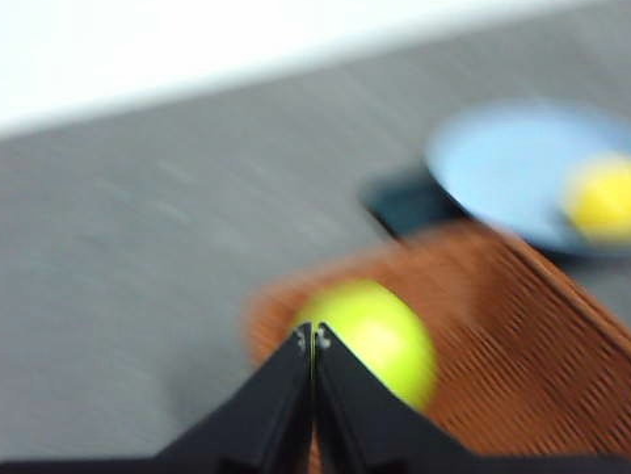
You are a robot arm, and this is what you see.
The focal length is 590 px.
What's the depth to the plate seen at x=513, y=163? 0.580 m
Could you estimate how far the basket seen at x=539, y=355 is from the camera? 0.375 m
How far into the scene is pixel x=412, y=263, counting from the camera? 0.394 m
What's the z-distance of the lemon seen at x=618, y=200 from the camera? 0.450 m
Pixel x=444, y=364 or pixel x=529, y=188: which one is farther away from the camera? pixel x=529, y=188
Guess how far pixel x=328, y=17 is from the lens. 0.802 m
